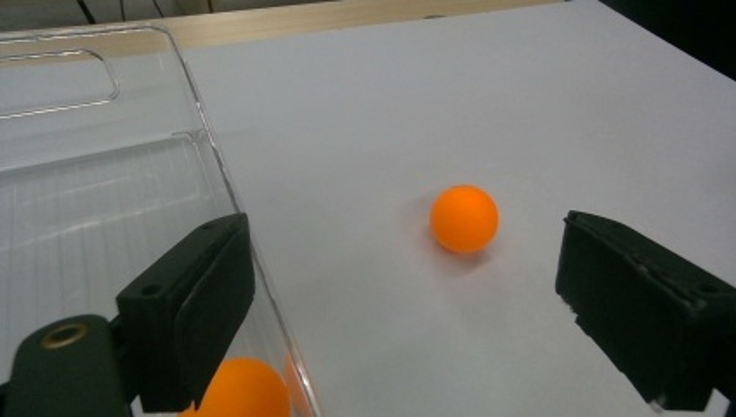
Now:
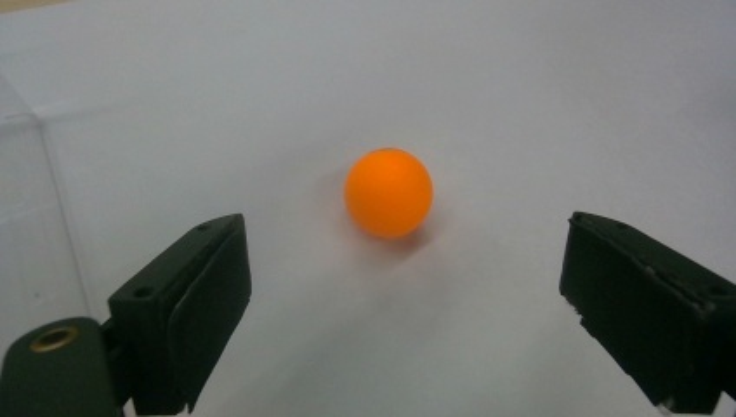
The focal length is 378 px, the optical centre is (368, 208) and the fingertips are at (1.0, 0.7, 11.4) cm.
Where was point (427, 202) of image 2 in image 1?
[493, 228]
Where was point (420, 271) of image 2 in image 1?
[484, 282]
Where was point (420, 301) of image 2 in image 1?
[484, 305]
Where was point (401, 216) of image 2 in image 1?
[472, 237]
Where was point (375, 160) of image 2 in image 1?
[456, 193]
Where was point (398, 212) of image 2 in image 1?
[474, 233]
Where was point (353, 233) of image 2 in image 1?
[431, 248]
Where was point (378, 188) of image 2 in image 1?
[460, 213]
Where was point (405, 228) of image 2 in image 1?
[474, 246]
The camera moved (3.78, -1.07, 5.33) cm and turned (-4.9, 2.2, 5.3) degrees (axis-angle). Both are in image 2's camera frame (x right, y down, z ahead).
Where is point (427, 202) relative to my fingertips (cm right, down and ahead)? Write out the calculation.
Same point in image 1: (493, 228)
Lens distortion: small
Corrected for the turn = (493, 228) rotated by (4.9, -2.2, -5.3) degrees = (477, 185)
Shift in x = 477 - 427 = 50 px
Pixels from centre = 477 - 368 = 109 px
Depth = (focal length * move right - pixels from centre * move ahead) / shift = (378 * 3.78 - 109 * 5.33) / 50 = (1428.84 - 580.97) / 50 = 847.87 / 50 = 17.0 cm
Right of the camera = (x - centre x) * depth / focal length = (427 - 368) * 17.0 / 378 = 2.7 cm
Down from the camera = (y - centre y) * depth / focal length = (202 - 208) * 17.0 / 378 = -0.3 cm
Offset = (right, down, depth) - fingertips = (2.7, -0.3, 17.0) - (1.0, 0.7, 11.4) = (1.7, -1.0, 5.6) cm
If I closed now, would that point be between the fingertips? no
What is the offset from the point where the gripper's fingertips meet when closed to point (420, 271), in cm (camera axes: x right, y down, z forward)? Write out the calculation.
Same point in image 1: (484, 282)
Lens distortion: small
Corrected for the turn = (484, 282) rotated by (4.9, -2.2, -5.3) degrees = (472, 238)
Shift in x = 472 - 420 = 52 px
Pixels from centre = 472 - 368 = 104 px
Depth = (focal length * move right - pixels from centre * move ahead) / shift = (378 * 3.78 - 104 * 5.33) / 52 = (1428.84 - 554.32) / 52 = 874.52 / 52 = 16.8 cm
Right of the camera = (x - centre x) * depth / focal length = (420 - 368) * 16.8 / 378 = 2.3 cm
Down from the camera = (y - centre y) * depth / focal length = (271 - 208) * 16.8 / 378 = 2.8 cm
Offset = (right, down, depth) - fingertips = (2.3, 2.8, 16.8) - (1.0, 0.7, 11.4) = (1.3, 2.1, 5.4) cm
If I closed now, would that point be between the fingertips? no
